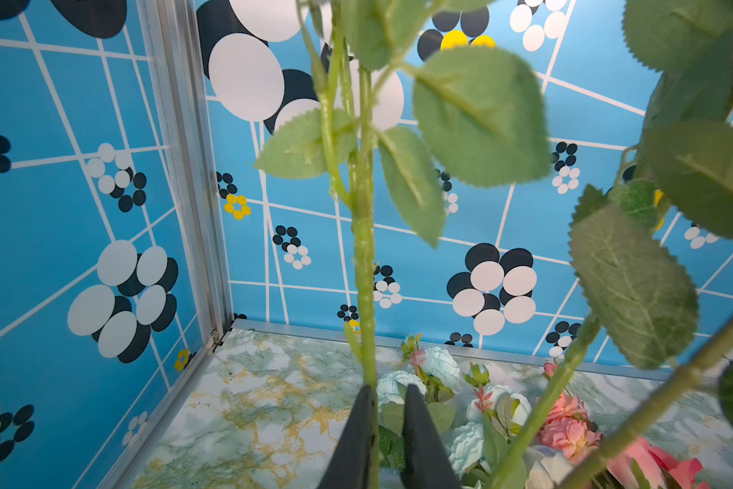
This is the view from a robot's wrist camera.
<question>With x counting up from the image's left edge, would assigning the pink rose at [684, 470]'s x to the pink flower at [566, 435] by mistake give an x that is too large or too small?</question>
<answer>too large</answer>
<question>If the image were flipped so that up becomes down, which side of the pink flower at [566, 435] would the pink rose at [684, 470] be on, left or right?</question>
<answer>right</answer>
